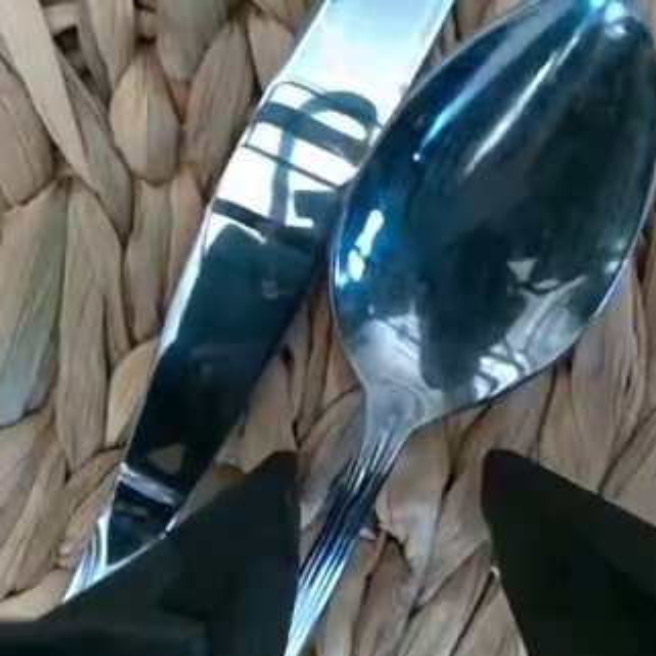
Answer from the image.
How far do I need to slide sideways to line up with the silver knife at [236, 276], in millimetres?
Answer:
left by 27
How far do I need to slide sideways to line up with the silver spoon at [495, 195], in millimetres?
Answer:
right by 11
